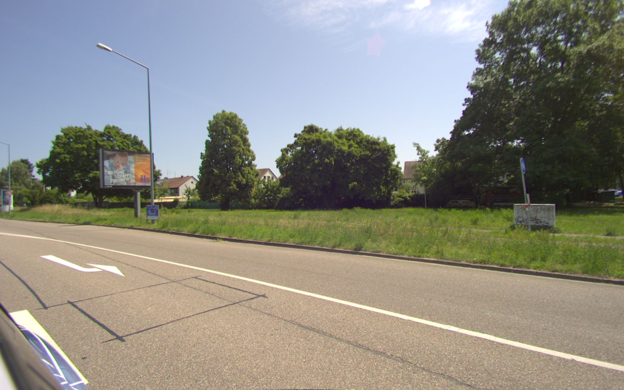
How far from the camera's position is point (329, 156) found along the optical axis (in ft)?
117

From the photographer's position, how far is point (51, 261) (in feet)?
28.7

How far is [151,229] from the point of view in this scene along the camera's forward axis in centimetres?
1768

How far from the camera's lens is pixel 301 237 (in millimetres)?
12029

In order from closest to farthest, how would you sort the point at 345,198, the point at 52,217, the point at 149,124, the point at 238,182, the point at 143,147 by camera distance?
the point at 149,124
the point at 52,217
the point at 345,198
the point at 238,182
the point at 143,147

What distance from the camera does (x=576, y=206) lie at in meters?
38.2

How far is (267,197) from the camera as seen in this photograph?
53.1 metres

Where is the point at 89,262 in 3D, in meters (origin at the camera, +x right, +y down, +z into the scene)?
(-5.73, 1.76, 8.54)

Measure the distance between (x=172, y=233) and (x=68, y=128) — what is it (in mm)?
56456

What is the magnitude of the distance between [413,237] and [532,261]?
3894 millimetres

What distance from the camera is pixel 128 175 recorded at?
25.1 m

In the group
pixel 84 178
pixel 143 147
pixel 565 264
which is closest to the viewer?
pixel 565 264

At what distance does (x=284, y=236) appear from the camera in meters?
12.3

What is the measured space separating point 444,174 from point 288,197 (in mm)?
22825

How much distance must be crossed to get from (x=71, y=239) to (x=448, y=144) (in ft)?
105

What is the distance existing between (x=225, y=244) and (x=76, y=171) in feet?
172

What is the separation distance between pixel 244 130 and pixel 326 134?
1643 cm

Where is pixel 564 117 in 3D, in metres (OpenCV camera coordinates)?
(23.26, -6.74, 29.33)

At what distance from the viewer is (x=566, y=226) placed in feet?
48.1

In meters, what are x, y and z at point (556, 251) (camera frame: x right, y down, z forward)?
(5.64, 1.26, 7.35)

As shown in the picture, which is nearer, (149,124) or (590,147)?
(149,124)

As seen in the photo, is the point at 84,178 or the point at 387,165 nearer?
the point at 387,165

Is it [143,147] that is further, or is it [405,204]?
[143,147]
